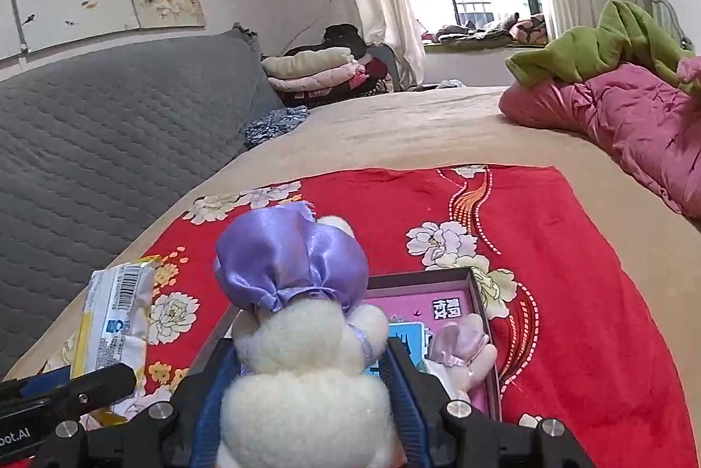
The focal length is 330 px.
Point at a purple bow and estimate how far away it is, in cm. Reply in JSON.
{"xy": [276, 255], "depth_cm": 10.5}
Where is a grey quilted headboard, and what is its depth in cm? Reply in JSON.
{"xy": [29, 181], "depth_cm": 52.6}
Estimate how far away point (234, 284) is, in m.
0.106
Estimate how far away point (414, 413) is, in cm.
7.8
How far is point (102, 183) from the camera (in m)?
0.721
